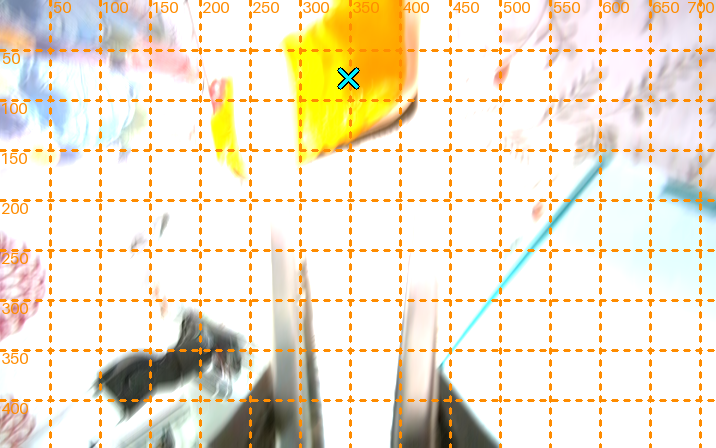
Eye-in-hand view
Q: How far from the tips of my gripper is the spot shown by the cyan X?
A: 14.0 cm.
